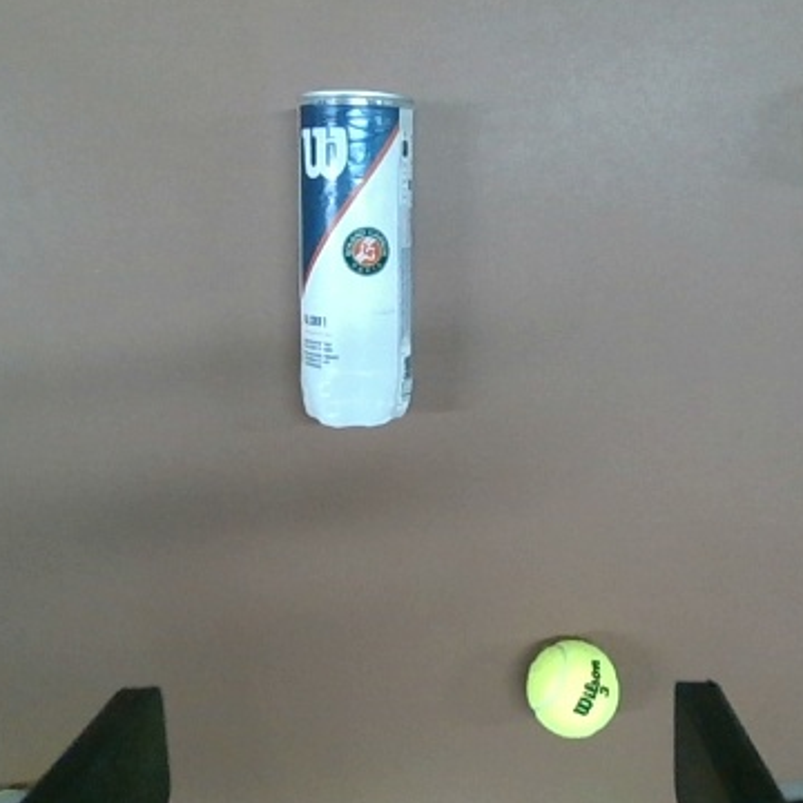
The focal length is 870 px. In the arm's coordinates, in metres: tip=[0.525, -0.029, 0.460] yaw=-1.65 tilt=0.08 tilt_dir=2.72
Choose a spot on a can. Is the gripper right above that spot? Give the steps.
Can: pixel (355, 132)
Spot straight below the gripper: (473, 341)
Error right in the picture ≈ -0.067 m
Error up in the picture ≈ 0.140 m
Picture right, in the arm's axes = (cos(yaw), sin(yaw)) = (cos(-1.65), sin(-1.65)) = (-0.079, -0.997)
Picture up, in the arm's axes = (-sin(yaw), cos(yaw)) = (0.997, -0.079)
Move = error right × picture right + error up × picture up = -0.067 × (-0.079, -0.997) + 0.140 × (0.997, -0.079) = (0.145, 0.056) m
Goal = tip + move = (0.525, -0.029) + (0.145, 0.056) = (0.670, 0.027) m
Distance to move = √(0.145² + 0.056²) = 0.155 m
Lined up (within 0.02 m)? 0.155 ≥ 0.02, so no
